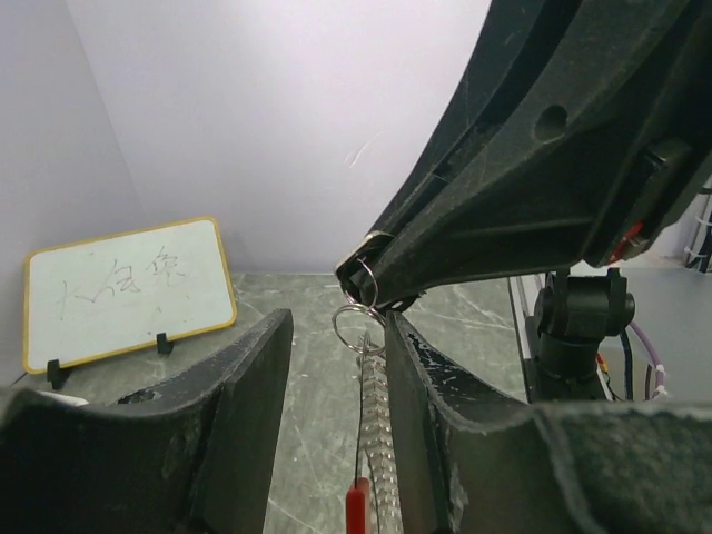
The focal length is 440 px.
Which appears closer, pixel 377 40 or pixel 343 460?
pixel 343 460

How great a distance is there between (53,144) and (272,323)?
2.523 ft

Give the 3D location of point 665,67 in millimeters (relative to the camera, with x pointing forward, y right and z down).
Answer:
(100, 72, -47)

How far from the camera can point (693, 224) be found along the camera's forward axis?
67.6cm

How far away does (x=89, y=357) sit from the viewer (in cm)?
61.8

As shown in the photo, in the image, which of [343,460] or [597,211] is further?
[343,460]

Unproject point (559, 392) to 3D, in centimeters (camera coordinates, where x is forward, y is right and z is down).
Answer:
(49.1, 23.2, 13.9)

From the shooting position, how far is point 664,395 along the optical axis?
1.578 feet

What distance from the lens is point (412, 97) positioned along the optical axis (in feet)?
2.237

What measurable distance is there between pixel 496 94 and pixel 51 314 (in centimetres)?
72.7

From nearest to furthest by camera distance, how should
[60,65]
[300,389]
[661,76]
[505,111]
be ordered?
1. [661,76]
2. [505,111]
3. [300,389]
4. [60,65]

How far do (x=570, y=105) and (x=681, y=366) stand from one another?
557 mm

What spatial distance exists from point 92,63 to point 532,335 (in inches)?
33.40

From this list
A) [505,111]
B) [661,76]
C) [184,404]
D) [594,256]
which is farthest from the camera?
[594,256]

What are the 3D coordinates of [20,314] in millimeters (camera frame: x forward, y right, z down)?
(669, -519, 69)

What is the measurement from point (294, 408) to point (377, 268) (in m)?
0.431

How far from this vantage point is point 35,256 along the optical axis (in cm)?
68.3

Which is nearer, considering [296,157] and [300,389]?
[300,389]

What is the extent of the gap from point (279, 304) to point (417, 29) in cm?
47.6

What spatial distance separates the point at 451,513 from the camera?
0.064m

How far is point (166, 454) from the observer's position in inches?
2.42

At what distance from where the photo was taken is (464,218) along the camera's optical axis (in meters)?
0.135

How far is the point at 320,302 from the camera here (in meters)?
0.728
